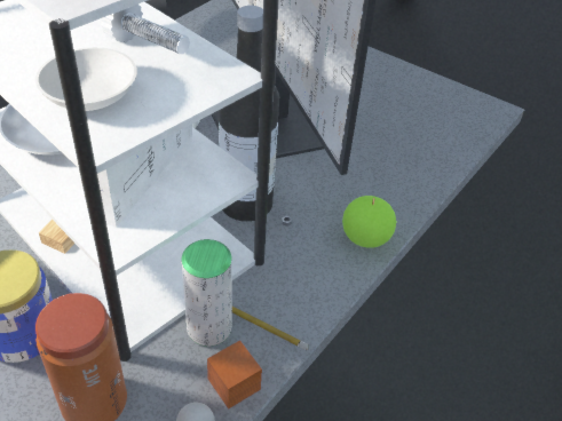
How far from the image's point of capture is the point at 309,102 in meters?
0.851

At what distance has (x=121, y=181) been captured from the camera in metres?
0.663

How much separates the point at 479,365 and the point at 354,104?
3.909 ft

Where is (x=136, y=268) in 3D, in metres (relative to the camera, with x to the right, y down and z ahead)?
(-0.184, 0.074, 0.826)

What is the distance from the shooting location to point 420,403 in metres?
1.635

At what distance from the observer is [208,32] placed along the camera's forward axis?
1255mm

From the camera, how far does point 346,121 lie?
0.754 meters

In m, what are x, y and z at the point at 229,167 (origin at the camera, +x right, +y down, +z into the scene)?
(-0.061, -0.050, 0.761)

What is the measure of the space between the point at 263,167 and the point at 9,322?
31.8 centimetres

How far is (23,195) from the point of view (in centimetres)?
90.5

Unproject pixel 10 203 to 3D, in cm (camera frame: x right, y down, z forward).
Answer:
(-38.0, -1.0, 89.3)

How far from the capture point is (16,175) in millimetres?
732

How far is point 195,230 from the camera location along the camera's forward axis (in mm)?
877

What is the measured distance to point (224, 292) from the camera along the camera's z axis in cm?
70.1
